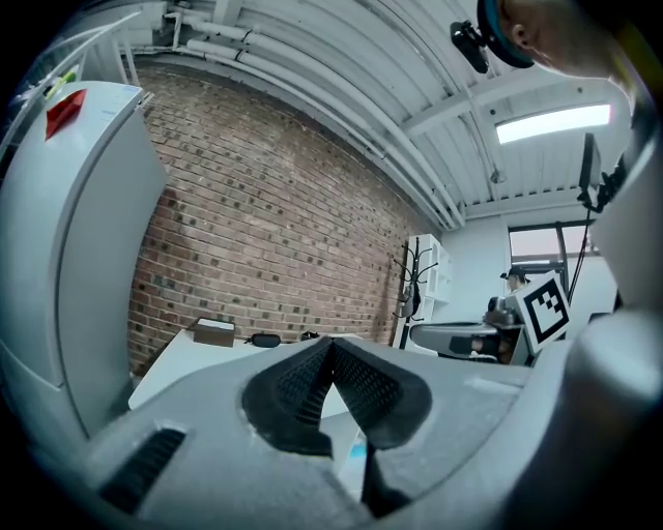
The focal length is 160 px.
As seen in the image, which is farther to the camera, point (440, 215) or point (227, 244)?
point (440, 215)

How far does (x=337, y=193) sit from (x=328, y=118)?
76.7cm

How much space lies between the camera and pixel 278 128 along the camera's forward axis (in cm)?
93.1

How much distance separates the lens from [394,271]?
5.370 feet

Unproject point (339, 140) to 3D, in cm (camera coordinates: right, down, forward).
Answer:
(6.5, -115.7, 127.0)

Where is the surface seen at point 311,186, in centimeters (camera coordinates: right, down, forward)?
(-15.6, -55.4, 108.6)

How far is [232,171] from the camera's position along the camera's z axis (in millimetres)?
775

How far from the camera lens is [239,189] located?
0.806 metres

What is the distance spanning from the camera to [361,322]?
1330mm

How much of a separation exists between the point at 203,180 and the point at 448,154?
250.5 cm

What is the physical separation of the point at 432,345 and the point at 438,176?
2573mm

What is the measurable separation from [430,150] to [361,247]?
158.1cm

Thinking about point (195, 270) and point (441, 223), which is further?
point (441, 223)

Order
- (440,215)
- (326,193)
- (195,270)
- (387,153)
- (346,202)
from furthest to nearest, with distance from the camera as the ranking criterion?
(440,215)
(387,153)
(346,202)
(326,193)
(195,270)

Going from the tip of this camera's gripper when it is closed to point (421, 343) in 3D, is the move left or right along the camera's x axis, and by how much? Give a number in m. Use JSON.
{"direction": "right", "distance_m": 0.100}

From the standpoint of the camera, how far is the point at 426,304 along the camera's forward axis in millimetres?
1466

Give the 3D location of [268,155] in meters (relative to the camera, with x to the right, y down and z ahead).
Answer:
(-0.431, -0.719, 0.901)

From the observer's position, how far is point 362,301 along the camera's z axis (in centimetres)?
134.0

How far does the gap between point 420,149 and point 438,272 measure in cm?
152.5

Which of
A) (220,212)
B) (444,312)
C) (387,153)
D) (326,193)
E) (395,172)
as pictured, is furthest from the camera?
(444,312)

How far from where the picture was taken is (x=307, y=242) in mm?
1057

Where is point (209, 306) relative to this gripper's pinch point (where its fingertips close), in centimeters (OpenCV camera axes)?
(-67.1, 19.3, 59.3)

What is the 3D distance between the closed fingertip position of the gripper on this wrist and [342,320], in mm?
1180

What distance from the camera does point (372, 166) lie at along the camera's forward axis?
1523mm

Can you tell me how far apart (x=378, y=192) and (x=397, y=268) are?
0.862 metres

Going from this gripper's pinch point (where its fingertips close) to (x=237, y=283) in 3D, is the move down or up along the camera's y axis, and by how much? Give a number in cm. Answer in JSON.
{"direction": "down", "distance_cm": 6.9}

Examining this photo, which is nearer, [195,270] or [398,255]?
[195,270]
